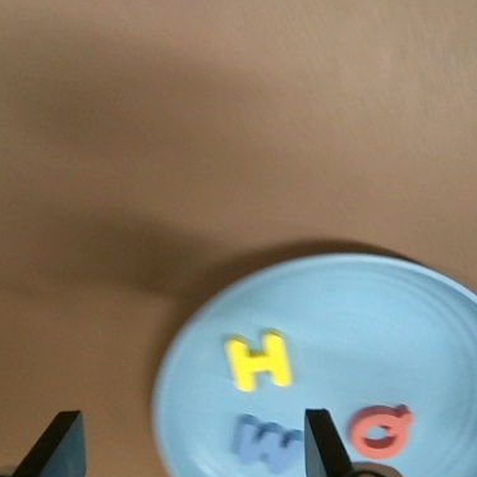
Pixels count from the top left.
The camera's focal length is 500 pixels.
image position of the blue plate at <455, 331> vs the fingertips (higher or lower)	higher
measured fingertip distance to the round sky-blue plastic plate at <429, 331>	15.4 centimeters
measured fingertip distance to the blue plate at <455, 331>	16.3 centimeters
